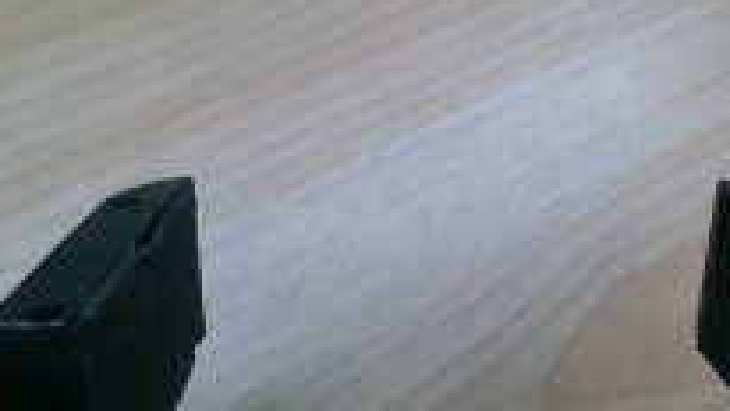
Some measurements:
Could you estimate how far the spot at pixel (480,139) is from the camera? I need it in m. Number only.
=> 0.149
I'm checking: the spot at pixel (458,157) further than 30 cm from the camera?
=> no
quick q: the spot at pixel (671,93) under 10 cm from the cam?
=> no
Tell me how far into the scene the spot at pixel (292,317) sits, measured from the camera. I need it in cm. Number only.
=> 12.9
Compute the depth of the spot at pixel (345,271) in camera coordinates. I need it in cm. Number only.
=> 13.4
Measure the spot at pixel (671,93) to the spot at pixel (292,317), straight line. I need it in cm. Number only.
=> 9.0
